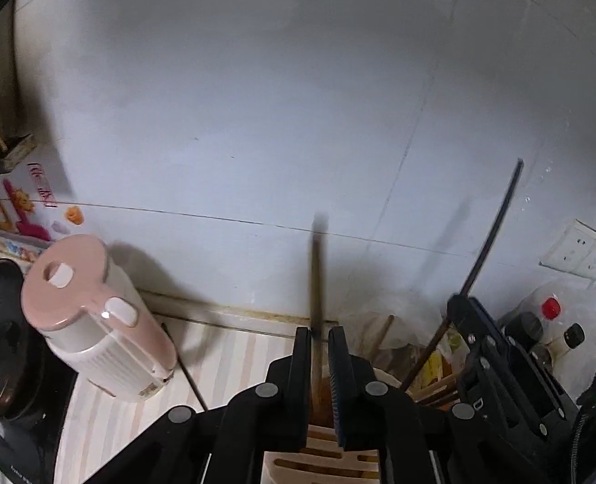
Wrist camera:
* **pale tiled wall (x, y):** (x=267, y=110)
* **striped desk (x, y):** (x=231, y=362)
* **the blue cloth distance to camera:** no blue cloth visible
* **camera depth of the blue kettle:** not visible
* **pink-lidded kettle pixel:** (x=99, y=316)
